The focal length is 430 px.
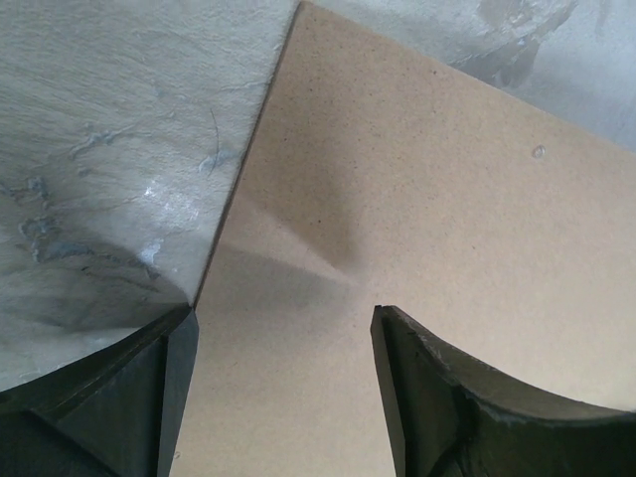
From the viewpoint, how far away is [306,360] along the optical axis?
0.613 feet

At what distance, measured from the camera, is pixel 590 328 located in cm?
25.7

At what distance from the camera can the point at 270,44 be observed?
10.6cm

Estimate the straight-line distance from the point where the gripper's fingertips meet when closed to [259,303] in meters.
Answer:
0.02

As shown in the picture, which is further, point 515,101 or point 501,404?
point 515,101

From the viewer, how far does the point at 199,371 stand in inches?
6.50

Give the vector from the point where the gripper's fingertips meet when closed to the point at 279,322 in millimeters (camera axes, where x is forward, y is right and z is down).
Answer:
(21, -4, 7)

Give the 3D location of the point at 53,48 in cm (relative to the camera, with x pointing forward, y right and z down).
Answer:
(8.2, -5.2, -3.7)

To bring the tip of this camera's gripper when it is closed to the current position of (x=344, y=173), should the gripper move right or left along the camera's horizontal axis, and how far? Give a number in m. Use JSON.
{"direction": "right", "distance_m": 0.019}

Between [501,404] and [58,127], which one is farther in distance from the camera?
[58,127]

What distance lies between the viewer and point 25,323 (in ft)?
0.38

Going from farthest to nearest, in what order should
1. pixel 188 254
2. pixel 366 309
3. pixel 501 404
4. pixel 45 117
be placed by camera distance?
pixel 366 309, pixel 188 254, pixel 45 117, pixel 501 404

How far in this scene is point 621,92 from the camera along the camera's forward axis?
8.83 inches

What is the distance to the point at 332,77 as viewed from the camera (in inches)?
4.79

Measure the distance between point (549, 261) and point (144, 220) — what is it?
0.618 ft

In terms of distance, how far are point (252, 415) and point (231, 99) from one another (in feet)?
0.47

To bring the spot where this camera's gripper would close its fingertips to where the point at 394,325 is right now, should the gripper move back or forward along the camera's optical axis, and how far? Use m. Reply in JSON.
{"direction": "back", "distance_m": 0.018}

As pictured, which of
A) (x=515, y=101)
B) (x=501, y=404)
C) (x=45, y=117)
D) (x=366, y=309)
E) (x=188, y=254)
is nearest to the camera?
(x=501, y=404)

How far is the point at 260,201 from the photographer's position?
5.28 inches

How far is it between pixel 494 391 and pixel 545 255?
154 millimetres

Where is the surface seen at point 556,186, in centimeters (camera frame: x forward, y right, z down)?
(18.8, 10.4, -2.3)

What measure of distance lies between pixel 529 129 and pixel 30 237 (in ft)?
0.57

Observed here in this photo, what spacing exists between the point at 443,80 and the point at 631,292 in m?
0.20

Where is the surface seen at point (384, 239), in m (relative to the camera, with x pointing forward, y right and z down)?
(0.167, 0.026, 0.001)

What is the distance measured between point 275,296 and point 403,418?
2.55 inches

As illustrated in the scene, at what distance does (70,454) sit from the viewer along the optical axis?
0.223ft
